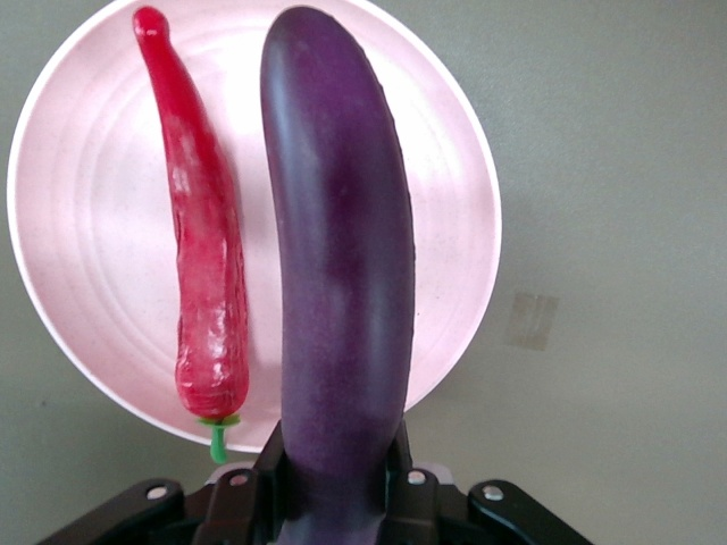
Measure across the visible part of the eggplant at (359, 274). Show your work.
Real span ≈ 3.7 cm
Edges: (282, 277), (413, 272)
Apparent span = √((413 - 282)² + (277 - 272)²) = 131 px
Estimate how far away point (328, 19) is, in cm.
11.1
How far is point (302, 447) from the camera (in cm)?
12.9
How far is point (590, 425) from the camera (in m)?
0.236
